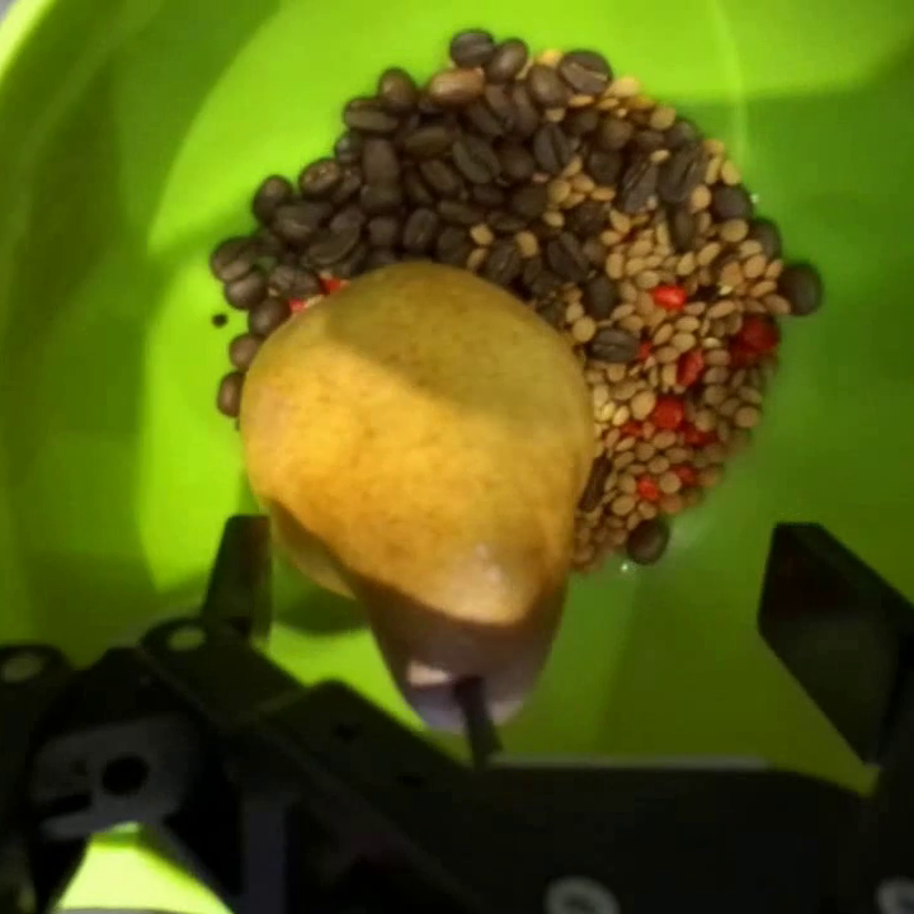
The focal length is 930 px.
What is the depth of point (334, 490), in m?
0.154
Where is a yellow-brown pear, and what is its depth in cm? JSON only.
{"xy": [420, 420], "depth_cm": 15.1}
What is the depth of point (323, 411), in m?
0.156
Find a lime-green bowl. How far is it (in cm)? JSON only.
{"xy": [45, 319], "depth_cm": 16.6}
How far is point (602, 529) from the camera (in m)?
0.221
